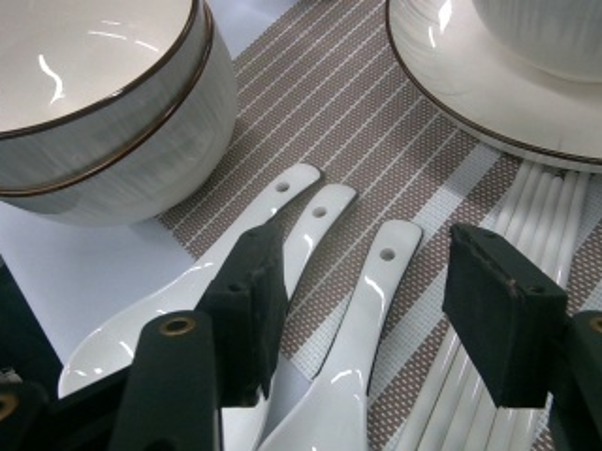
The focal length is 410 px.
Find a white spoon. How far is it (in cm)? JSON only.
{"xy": [104, 352], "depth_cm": 15.9}
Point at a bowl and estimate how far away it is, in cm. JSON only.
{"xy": [593, 40], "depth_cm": 12.3}
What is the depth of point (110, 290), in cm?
19.2
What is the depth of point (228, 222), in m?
0.194
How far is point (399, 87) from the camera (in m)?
0.205
